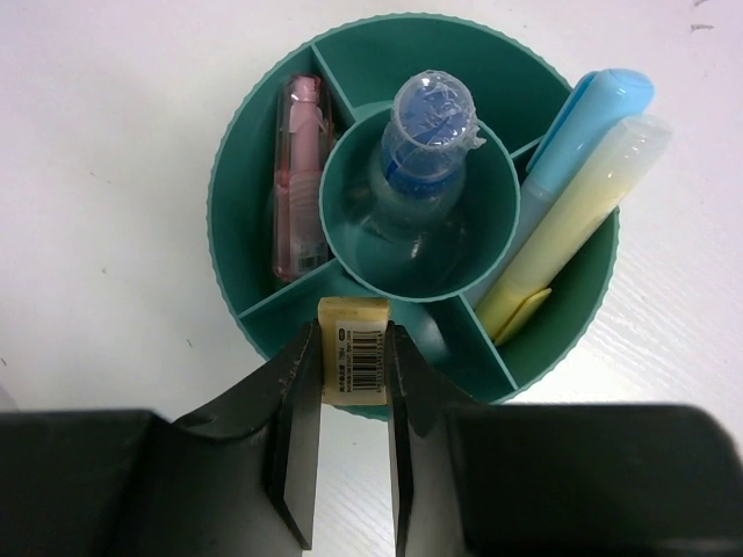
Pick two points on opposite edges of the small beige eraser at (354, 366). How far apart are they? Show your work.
Actual span ≈ 3.4 cm
Opposite edges: (354, 297), (354, 405)
Apparent span = 405 − 297 = 108 px
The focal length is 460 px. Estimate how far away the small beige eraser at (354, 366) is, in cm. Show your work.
Depth = focal length × actual span ÷ apparent span = 460 × 3.4 ÷ 108 = 14.5 cm
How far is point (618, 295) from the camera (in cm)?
25.6
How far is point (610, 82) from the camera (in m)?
0.136
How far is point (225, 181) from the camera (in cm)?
16.9
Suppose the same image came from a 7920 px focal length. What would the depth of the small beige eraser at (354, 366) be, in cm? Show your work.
Depth = focal length × actual span ÷ apparent span = 7920 × 3.4 ÷ 108 = 249.3 cm
